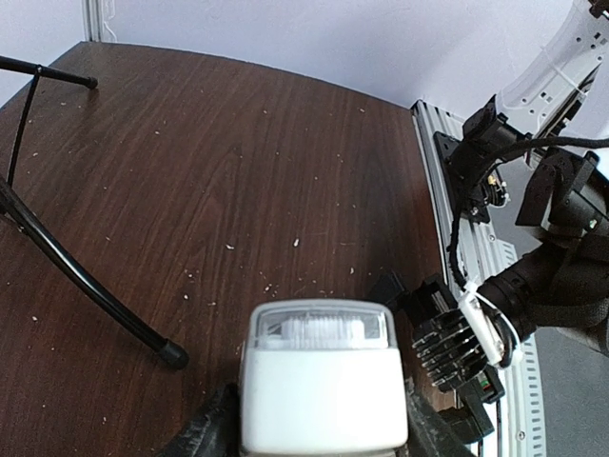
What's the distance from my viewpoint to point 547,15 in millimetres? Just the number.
401
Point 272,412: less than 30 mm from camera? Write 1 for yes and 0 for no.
0
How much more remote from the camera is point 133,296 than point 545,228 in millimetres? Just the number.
56
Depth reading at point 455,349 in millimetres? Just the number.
123
